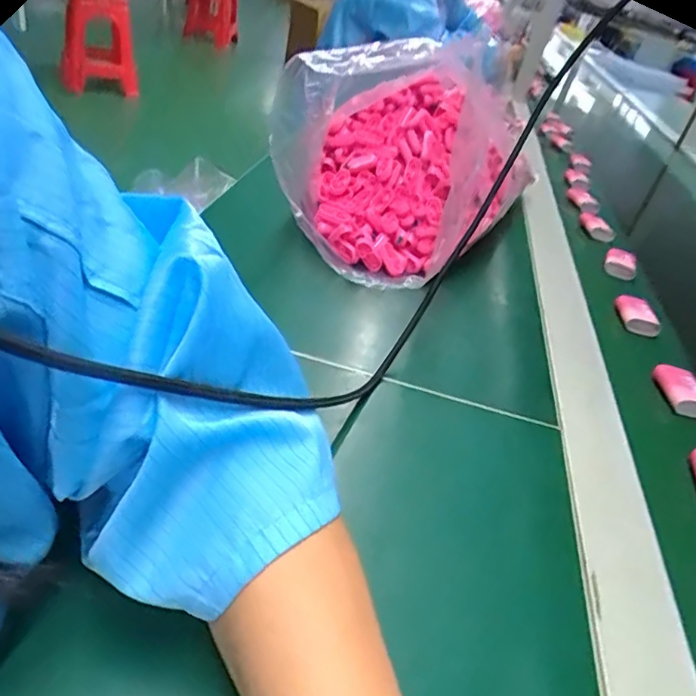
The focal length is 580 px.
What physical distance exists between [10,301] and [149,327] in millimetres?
50

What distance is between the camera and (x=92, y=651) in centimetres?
24.3

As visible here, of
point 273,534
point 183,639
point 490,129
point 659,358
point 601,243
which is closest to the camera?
point 273,534

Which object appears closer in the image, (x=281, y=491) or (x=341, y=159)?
(x=281, y=491)

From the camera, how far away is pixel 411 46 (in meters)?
0.527

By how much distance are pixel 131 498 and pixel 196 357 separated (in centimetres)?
5.7

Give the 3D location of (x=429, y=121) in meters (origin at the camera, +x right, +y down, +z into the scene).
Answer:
(0.089, -0.249, 0.637)

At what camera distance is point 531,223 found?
0.777 metres

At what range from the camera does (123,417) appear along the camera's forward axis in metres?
0.207

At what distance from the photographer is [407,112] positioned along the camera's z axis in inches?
25.27

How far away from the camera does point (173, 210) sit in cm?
26.6

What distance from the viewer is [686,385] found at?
0.478 metres

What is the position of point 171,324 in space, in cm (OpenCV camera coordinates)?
(-6.7, -0.9, 22.0)

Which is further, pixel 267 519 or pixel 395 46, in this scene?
pixel 395 46

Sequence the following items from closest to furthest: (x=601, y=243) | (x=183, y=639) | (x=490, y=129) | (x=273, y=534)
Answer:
(x=273, y=534), (x=183, y=639), (x=490, y=129), (x=601, y=243)

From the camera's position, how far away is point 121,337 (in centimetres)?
21.2

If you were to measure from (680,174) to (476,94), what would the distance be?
95.2cm

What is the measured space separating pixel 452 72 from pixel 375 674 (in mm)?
593

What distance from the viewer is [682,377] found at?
0.485 meters

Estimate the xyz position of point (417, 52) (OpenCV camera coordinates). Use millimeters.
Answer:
(63, -268, 525)

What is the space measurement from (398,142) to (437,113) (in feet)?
0.261

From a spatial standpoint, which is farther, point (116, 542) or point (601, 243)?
point (601, 243)
